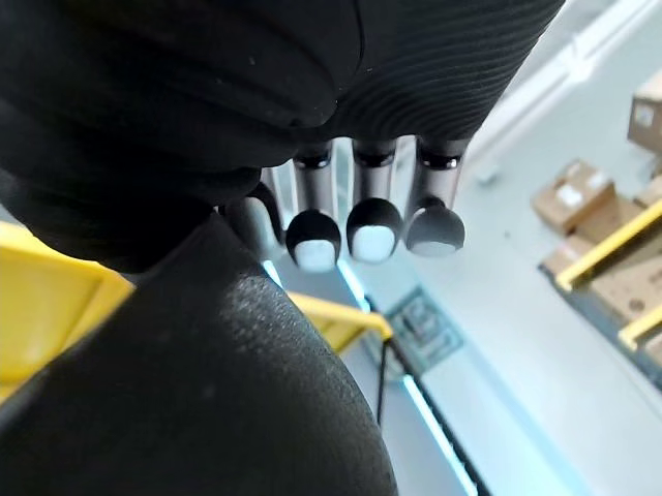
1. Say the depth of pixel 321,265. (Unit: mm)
It's roughly 131 millimetres from the lens.
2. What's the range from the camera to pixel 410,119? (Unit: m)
0.073 metres from the camera.
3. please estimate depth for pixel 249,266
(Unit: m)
0.065 metres, roughly.
